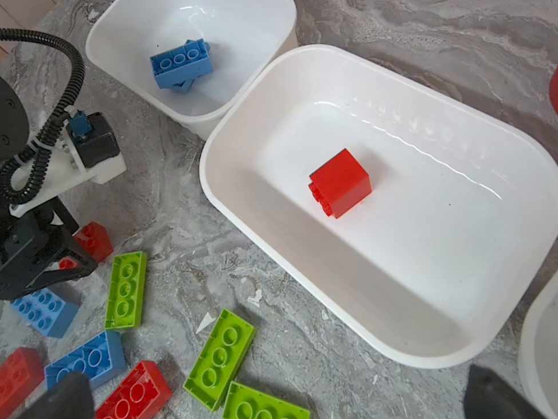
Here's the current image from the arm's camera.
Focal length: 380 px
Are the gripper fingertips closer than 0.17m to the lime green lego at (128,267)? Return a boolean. False
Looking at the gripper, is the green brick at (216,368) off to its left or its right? Left
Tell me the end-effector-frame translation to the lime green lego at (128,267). Left by 15.2cm; down by 15.5cm; forward by 23.2cm
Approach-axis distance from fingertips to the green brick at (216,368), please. ~14.8cm
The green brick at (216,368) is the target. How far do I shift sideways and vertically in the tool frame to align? Left by 5.4cm; down by 18.0cm
